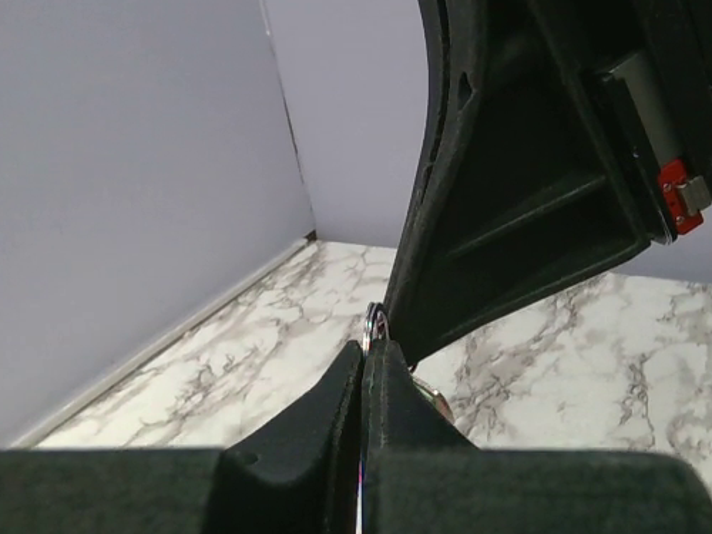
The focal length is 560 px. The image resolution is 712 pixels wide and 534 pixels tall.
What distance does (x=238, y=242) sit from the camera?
31.92 inches

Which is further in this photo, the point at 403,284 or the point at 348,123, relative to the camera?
the point at 348,123

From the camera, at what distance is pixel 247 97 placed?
795 mm

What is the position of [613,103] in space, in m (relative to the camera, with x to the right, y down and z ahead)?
(0.062, -0.039, 0.130)

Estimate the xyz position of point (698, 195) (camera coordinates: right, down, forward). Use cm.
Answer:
(8.7, -1.8, 13.6)

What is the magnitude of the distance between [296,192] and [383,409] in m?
0.83

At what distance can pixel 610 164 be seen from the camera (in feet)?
0.46

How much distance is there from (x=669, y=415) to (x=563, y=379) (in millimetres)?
94

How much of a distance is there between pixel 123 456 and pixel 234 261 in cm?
79.1

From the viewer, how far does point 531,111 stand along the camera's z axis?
14.9 centimetres

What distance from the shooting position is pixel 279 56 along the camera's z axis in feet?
2.71

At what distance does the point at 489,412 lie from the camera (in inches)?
18.83

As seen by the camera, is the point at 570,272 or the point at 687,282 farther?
the point at 687,282

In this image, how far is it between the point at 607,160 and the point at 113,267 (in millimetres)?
618

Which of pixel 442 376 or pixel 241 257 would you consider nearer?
pixel 442 376

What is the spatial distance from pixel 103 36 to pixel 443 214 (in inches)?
23.38

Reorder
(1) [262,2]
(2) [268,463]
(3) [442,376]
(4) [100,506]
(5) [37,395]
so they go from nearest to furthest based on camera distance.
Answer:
1. (4) [100,506]
2. (2) [268,463]
3. (3) [442,376]
4. (5) [37,395]
5. (1) [262,2]

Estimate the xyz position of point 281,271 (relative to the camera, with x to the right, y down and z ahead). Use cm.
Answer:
(-10.6, 0.7, 81.4)

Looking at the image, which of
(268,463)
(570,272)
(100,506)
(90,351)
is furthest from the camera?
(90,351)

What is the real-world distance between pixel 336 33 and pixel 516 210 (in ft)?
2.22

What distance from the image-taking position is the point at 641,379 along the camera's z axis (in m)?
0.48

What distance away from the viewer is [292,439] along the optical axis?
0.08 metres

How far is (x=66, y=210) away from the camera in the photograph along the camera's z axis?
60.5 cm
